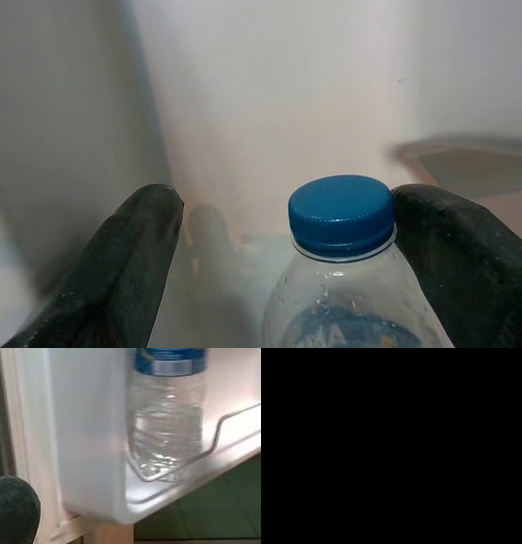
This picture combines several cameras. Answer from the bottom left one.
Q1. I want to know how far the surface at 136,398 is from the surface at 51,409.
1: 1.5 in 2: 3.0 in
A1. 2

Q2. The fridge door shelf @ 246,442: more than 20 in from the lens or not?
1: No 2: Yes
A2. 1

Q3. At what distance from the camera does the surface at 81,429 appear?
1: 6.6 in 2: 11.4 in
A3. 2

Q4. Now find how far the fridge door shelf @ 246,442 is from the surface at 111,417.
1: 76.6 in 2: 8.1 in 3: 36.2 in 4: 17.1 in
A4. 2

